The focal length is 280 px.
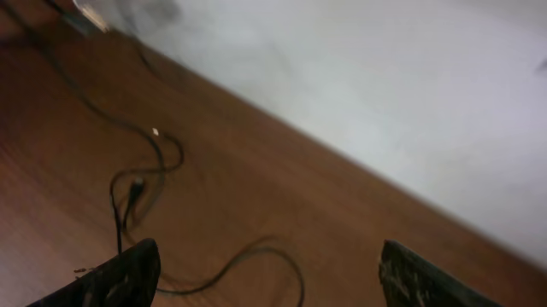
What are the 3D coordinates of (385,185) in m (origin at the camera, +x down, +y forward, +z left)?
(0.071, 0.596, -0.247)

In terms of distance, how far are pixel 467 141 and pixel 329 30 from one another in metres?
0.29

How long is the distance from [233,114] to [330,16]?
318 millimetres

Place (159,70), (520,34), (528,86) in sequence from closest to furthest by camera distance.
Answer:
(520,34) < (528,86) < (159,70)

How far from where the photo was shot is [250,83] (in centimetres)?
63.7

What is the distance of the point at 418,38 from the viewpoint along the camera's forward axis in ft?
1.25

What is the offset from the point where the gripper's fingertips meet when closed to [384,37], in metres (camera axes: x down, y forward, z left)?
(-0.205, 0.309, -0.166)

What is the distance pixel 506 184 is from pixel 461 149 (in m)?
0.10

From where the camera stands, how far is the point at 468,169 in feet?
1.57

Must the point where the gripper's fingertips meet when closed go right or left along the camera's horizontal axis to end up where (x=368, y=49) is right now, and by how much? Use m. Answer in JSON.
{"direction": "right", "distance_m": 0.152}

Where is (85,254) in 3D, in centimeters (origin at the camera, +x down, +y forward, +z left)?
(16.9, 45.4, 30.6)

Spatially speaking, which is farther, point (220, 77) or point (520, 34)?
point (220, 77)

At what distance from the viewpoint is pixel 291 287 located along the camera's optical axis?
0.46 m

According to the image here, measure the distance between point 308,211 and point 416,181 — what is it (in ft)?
0.77

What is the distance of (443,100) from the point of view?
42.1 cm

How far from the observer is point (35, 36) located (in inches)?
28.88

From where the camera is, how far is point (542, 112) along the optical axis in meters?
0.36

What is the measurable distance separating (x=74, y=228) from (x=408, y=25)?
61.7cm

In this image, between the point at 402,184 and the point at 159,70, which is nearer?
the point at 402,184

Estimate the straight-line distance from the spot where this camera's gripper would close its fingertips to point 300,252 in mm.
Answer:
430

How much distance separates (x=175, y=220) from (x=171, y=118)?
244mm

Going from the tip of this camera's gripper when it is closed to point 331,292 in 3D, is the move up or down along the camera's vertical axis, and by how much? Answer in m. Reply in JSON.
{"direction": "down", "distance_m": 0.201}

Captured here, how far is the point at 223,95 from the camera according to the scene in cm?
68.9

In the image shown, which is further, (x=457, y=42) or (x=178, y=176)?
(x=178, y=176)

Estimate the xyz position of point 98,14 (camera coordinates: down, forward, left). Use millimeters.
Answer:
(-397, 789, 495)

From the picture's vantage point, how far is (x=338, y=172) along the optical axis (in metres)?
0.60

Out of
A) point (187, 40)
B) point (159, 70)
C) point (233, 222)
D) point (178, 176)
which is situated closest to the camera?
point (233, 222)
